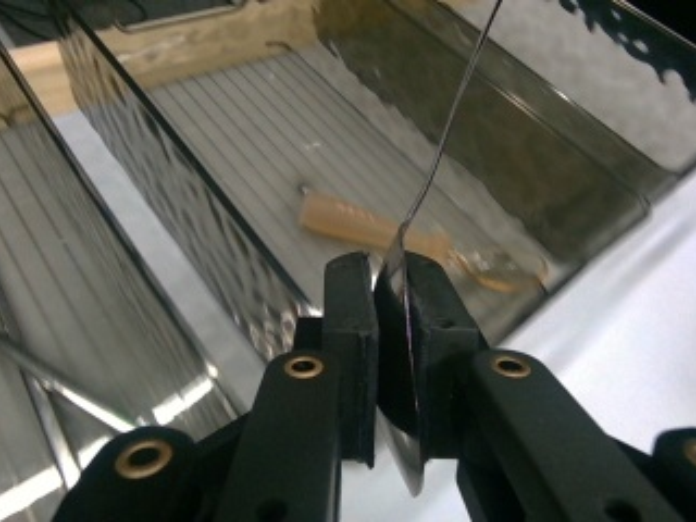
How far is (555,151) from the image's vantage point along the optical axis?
232 mm

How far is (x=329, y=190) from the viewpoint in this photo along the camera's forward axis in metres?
0.27

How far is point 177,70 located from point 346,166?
0.409 ft

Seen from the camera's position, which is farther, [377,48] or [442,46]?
[377,48]

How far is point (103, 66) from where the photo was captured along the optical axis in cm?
18.8

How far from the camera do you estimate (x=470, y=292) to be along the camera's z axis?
0.815 feet

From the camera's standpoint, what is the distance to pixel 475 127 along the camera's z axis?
263mm

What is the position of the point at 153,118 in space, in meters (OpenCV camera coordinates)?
(-0.070, -0.051, 0.167)

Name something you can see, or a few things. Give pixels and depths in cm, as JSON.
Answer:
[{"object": "bin walls", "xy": [235, 262], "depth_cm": 16.9}]

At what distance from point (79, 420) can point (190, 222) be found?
8.6cm

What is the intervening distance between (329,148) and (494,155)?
0.10 metres

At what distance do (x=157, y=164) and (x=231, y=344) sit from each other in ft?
0.27

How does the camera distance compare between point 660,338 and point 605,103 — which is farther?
point 605,103

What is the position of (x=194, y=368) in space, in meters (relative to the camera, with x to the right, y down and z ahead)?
(-0.064, 0.045, 0.193)

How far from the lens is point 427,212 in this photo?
0.27 meters

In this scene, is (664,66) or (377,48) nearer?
(377,48)

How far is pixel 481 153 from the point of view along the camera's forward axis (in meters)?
0.27

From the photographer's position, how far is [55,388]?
0.18 meters
